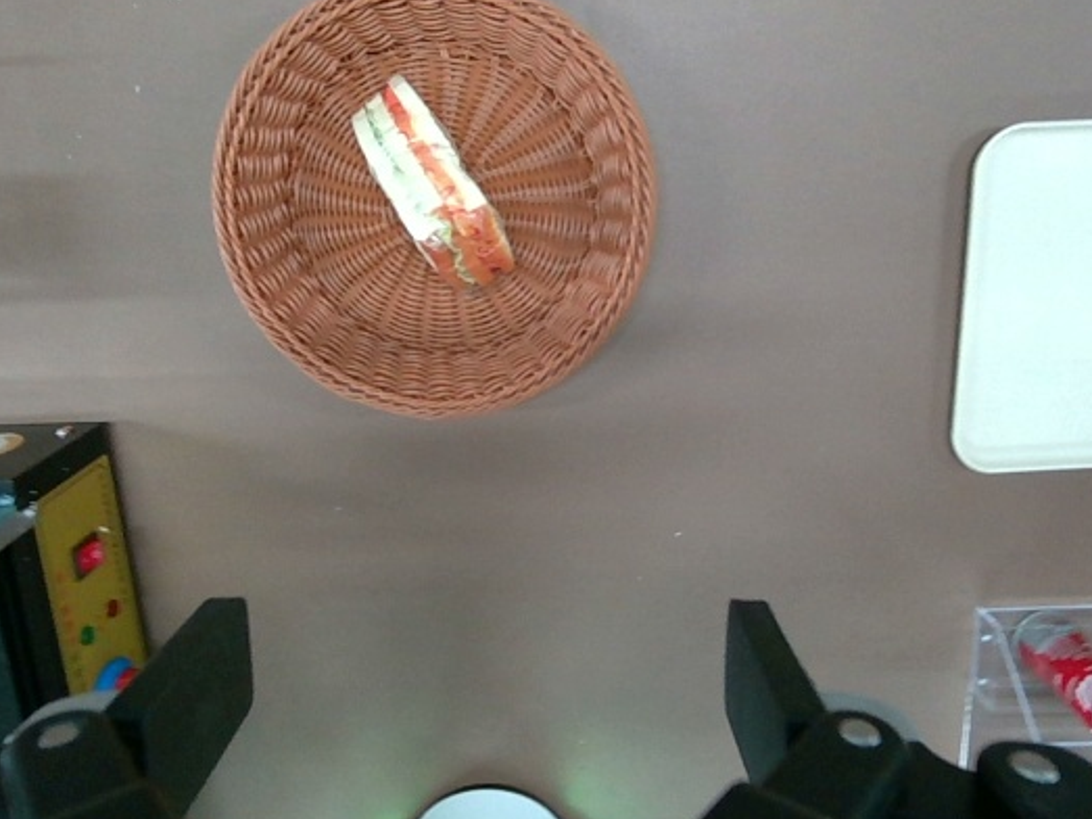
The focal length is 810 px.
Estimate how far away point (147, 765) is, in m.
0.11
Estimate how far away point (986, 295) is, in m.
0.61
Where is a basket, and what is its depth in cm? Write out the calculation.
Pixel: (328, 270)
Edge pixels: (214, 193), (654, 193)
Size in pixels = 654 - 214 = 440 px
Actual size: about 29.3 cm
Distance = focal length * actual size / size in pixels = 810 * 29.3 / 440 = 53.9 cm
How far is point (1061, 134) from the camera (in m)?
0.58
